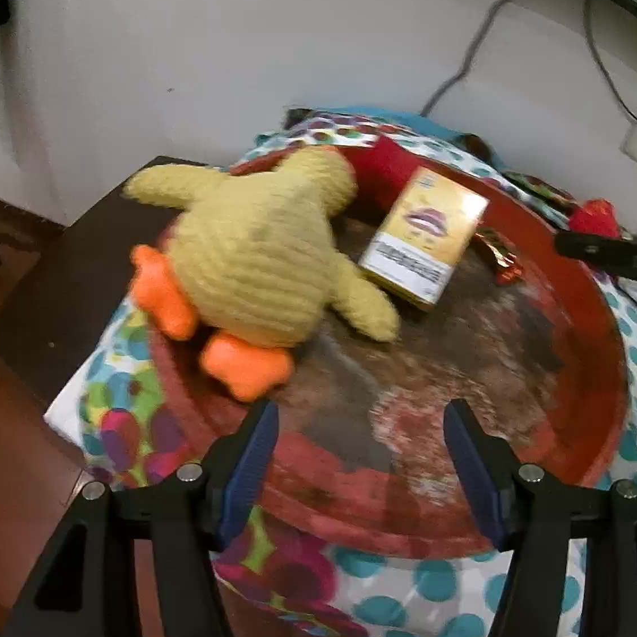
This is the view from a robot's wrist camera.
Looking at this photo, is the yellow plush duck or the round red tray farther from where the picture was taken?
The round red tray

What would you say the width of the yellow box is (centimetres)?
5.4 cm

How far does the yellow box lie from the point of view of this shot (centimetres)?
21.3 cm

